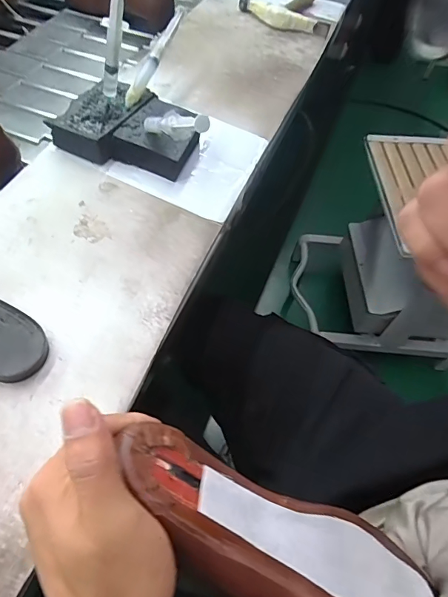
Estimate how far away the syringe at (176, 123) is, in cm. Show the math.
Edges: (143, 121), (207, 130)
Physical span ≈ 6.7 cm
Span in pixels = sqrt((207 - 143)^2 + (130 - 121)^2) = 65 px
Focal length ≈ 420 px
Distance = focal length * physical span / span in pixels = 420 * 6.7 / 65 = 43.3 cm
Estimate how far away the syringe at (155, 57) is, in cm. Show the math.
Edges: (179, 8), (127, 108)
Physical span ≈ 14.4 cm
Span in pixels = sqrt((179 - 127)^2 + (108 - 8)^2) = 113 px
Distance = focal length * physical span / span in pixels = 420 * 14.4 / 113 = 53.5 cm
